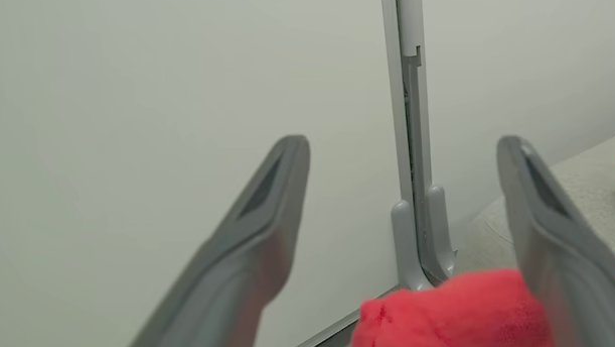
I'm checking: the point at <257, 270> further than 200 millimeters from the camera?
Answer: No
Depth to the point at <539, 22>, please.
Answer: Approx. 87.5 centimeters
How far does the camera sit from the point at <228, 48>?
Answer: Approx. 64.0 centimeters
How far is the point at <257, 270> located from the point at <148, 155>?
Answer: Approx. 58.8 centimeters
